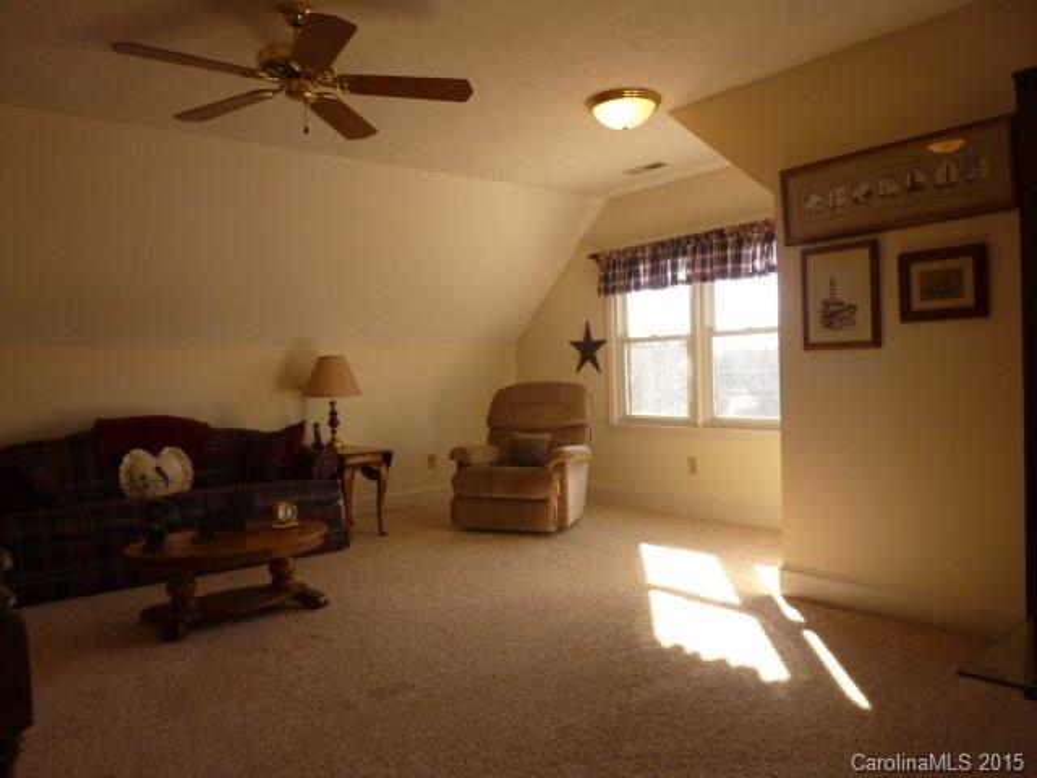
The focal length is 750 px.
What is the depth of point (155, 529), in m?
3.36
